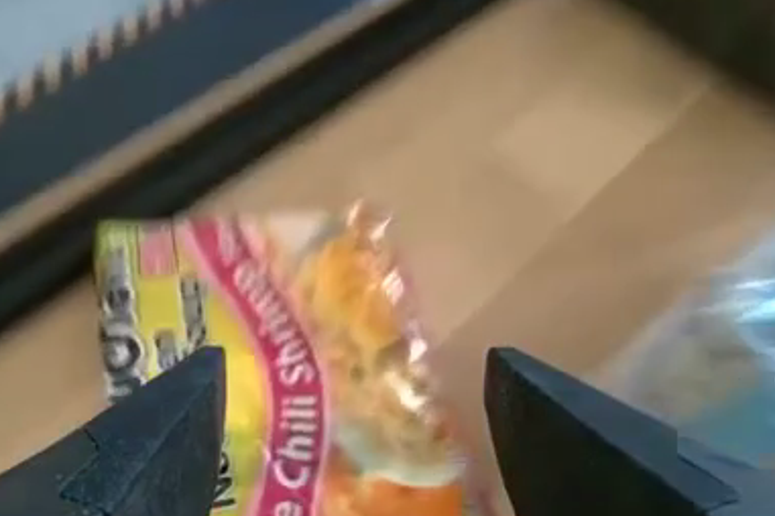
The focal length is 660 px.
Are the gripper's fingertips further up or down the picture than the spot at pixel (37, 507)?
up
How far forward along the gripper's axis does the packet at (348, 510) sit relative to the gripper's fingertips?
4.8 centimeters
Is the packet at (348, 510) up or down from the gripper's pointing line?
down
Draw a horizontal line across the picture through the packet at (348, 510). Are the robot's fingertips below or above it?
above
